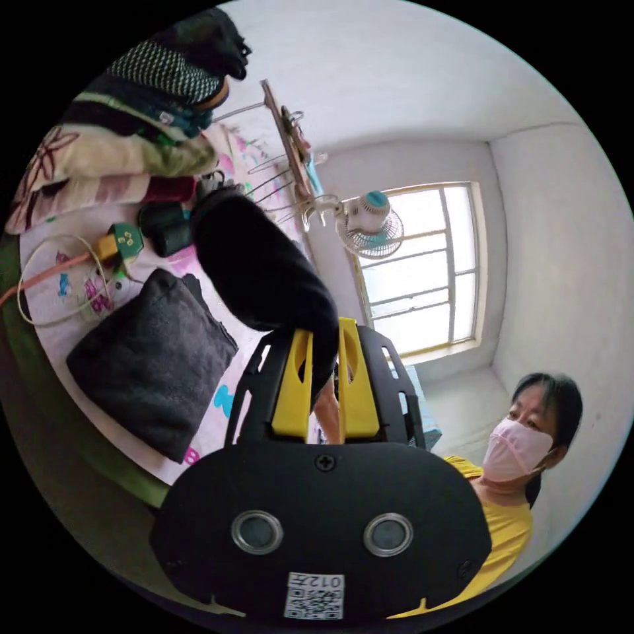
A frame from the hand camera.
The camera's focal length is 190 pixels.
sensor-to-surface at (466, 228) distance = 6 ft.
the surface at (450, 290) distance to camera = 8 ft.
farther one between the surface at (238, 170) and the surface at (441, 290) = The surface at (441, 290).
